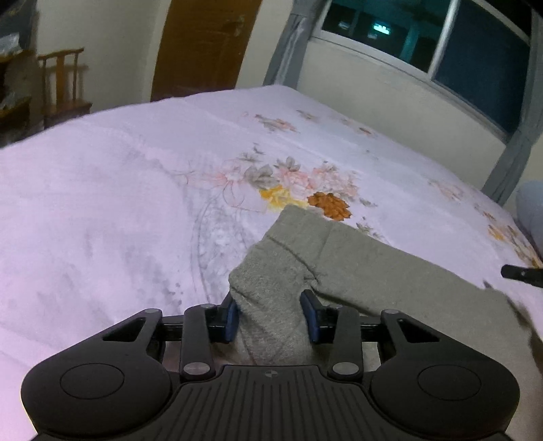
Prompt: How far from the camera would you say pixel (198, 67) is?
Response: 1562 mm

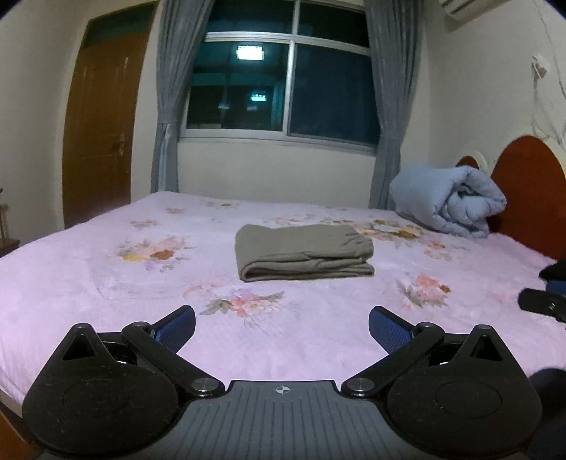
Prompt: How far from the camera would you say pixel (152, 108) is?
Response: 1699 mm

